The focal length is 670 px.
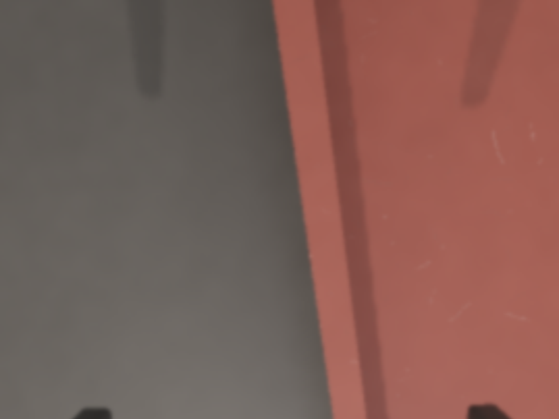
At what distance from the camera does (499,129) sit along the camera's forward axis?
0.16 meters

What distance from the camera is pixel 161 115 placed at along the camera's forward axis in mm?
167

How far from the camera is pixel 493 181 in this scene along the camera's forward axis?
16.7cm

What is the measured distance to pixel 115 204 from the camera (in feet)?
0.56

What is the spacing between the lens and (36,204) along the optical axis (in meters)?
0.17

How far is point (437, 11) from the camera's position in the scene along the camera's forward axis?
159mm

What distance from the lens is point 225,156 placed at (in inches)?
6.65

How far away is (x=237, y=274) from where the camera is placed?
175 millimetres
